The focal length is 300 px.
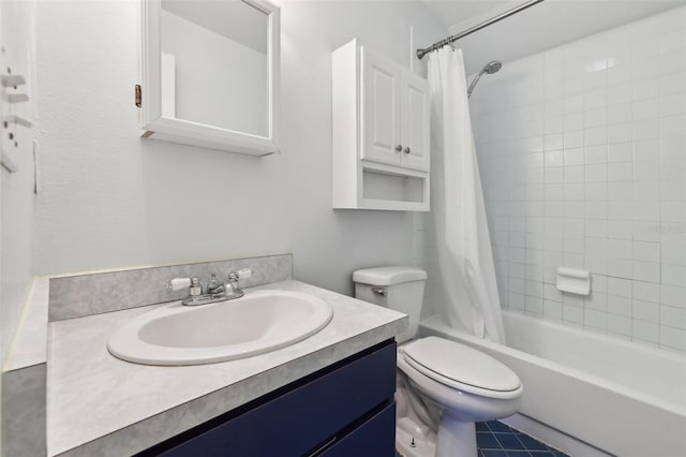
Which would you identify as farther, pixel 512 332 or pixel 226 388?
pixel 512 332

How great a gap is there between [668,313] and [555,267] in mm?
512

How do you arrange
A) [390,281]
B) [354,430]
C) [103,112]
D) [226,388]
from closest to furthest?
[226,388], [354,430], [103,112], [390,281]

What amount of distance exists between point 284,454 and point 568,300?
195 cm

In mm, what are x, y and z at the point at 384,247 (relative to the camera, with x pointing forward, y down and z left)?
(1619, 101, -222)

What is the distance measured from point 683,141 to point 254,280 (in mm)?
2126

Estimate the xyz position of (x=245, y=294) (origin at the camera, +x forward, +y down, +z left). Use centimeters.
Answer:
(93, 20, 30)

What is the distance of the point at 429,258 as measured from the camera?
192 centimetres

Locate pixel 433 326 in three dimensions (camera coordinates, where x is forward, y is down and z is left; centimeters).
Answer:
(166, 54, -50)

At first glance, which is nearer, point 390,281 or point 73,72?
point 73,72

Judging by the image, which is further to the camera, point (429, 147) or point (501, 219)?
point (501, 219)

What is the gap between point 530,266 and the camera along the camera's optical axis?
6.49ft

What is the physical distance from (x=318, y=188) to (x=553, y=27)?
1.73m

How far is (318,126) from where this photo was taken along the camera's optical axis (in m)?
1.30

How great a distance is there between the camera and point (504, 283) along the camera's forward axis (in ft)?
6.88

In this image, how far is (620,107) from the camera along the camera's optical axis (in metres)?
1.65

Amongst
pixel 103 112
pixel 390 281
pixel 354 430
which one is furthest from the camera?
pixel 390 281

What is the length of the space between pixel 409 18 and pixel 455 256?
4.63 ft

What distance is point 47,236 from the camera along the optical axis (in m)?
0.73

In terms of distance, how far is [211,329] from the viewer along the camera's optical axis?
819 millimetres

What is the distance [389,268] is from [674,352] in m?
1.49

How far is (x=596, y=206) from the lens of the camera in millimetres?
1729

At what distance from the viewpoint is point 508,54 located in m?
1.98
